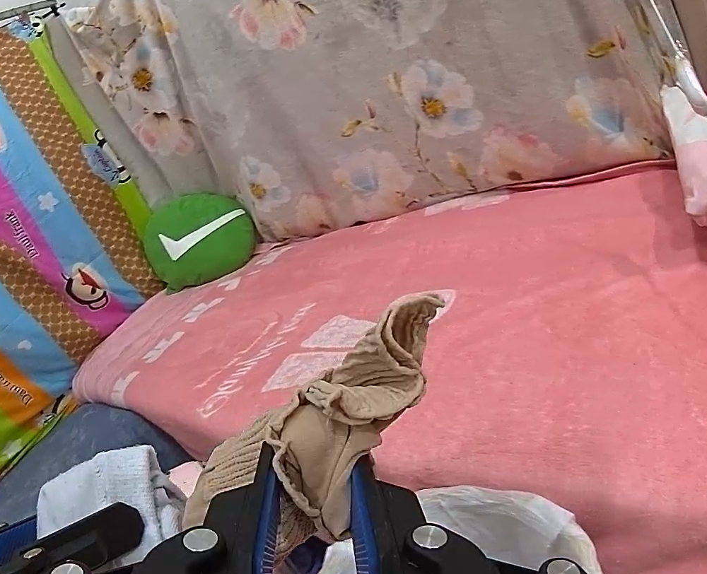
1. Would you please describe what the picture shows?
A gripper holds up a beige ribbed fabric item in front of a pink-covered surface, with a green round cushion, a floral cloth and a colourful striped cloth behind it.
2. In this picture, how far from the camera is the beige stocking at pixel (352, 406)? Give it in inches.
4.1
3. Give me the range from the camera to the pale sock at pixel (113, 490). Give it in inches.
5.2
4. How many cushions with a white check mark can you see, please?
Just one
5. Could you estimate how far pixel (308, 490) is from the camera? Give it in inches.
4.0
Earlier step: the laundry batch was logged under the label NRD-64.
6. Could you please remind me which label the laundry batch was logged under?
The laundry batch was logged under the label NRD-64.
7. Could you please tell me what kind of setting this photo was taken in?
It looks like a bedroom or similar indoor living space with soft furnishings.
